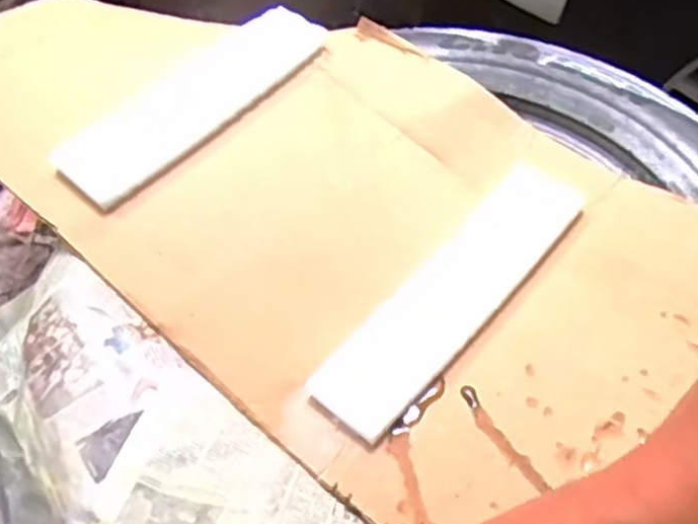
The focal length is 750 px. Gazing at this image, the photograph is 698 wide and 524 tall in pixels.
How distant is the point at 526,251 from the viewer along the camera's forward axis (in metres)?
0.650

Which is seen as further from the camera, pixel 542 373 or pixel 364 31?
pixel 364 31

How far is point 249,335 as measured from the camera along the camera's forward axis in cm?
62.1

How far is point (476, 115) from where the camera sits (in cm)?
72.4

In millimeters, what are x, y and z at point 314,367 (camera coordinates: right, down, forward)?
(-28, 85, 608)

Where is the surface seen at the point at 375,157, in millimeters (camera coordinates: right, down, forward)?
(25, -99, 714)

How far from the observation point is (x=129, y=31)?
0.928 metres

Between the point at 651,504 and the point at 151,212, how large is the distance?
0.504 meters

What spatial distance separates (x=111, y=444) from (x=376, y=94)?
1.340ft

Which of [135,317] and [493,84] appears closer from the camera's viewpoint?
[135,317]

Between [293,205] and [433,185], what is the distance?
0.428 feet

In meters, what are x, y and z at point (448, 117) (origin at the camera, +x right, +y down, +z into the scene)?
(0.097, -0.141, 0.730)

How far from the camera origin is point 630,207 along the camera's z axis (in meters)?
0.659

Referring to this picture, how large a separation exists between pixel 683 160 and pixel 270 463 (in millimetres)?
455

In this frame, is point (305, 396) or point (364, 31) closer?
point (305, 396)

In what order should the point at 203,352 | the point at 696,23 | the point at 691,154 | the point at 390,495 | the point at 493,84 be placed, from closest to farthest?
the point at 390,495
the point at 203,352
the point at 691,154
the point at 493,84
the point at 696,23

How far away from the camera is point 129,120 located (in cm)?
68.9

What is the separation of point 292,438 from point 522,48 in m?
0.456

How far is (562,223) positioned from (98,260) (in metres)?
0.401

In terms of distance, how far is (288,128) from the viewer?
72.0 cm

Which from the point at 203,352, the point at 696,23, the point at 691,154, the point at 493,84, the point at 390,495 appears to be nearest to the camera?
the point at 390,495

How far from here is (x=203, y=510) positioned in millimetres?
520

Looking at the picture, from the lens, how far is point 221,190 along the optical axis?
67.2 centimetres
